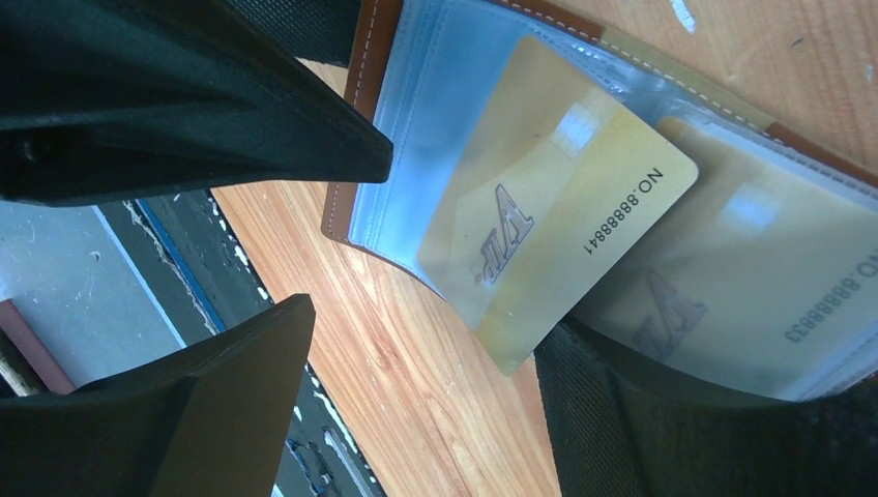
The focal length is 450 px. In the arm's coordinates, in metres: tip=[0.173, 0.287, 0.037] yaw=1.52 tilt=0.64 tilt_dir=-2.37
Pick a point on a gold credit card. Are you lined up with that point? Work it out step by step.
Gold credit card: at (572, 176)
Where the gripper would land if it went straight down: (430, 292)
Offset right in the image ≈ 0.045 m
Offset up in the image ≈ 0.052 m
Image right, in the arm's axes = (cos(yaw), sin(yaw)) = (cos(1.52), sin(1.52)) = (0.051, 0.999)
Image up, in the arm's axes = (-sin(yaw), cos(yaw)) = (-0.999, 0.051)
Move = offset right × image right + offset up × image up = 0.045 × (0.051, 0.999) + 0.052 × (-0.999, 0.051) = (-0.050, 0.048) m
Target = tip + move = (0.173, 0.287) + (-0.050, 0.048) = (0.123, 0.335) m
Length of the move = √((-0.050)² + 0.048²) = 0.069 m
Lined up (within 0.02 m)? 0.069 ≥ 0.02, so no
